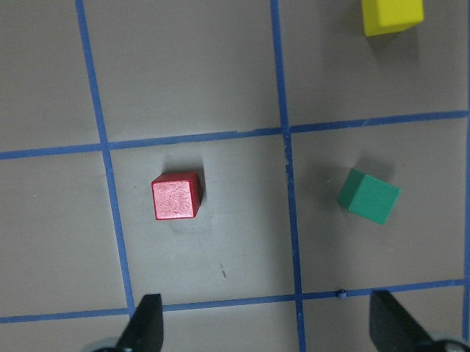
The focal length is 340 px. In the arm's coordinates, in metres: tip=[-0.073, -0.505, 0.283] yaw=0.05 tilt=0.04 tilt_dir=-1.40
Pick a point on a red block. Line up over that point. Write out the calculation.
Red block: at (177, 191)
Going straight down, the gripper lands at: (246, 185)
Offset right in the image ≈ -0.084 m
Offset up in the image ≈ 0.004 m
Image right, in the arm's axes = (cos(yaw), sin(yaw)) = (cos(0.05), sin(0.05)) = (0.999, 0.050)
Image up, in the arm's axes = (-sin(yaw), cos(yaw)) = (-0.050, 0.999)
Move = offset right × image right + offset up × image up = -0.084 × (0.999, 0.050) + 0.004 × (-0.050, 0.999) = (-0.084, 0.000) m
New position = tip + move = (-0.073, -0.505) + (-0.084, 0.000) = (-0.157, -0.505) m
Distance to move = √((-0.084)² + 0.000²) = 0.084 m
Lined up before moving (within 0.02 m)? 0.084 ≥ 0.02, so no
